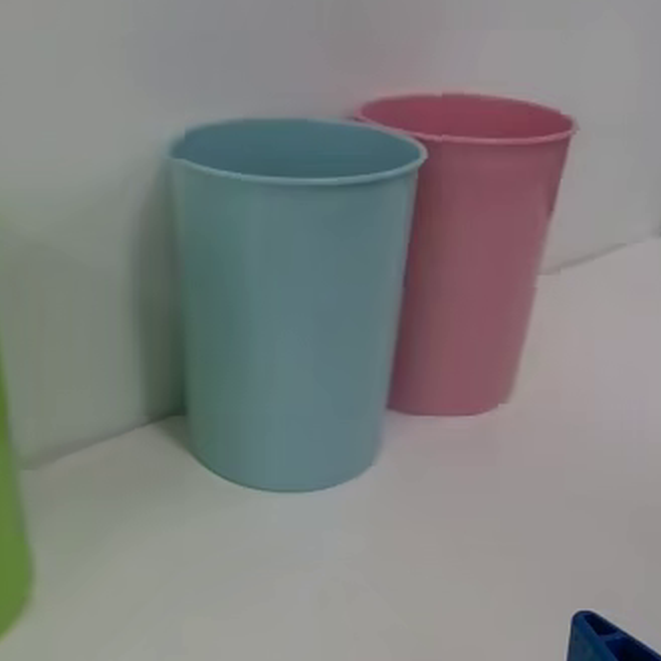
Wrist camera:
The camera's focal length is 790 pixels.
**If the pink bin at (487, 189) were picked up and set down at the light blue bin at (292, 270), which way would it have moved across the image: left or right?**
left

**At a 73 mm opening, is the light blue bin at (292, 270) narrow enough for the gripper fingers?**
No

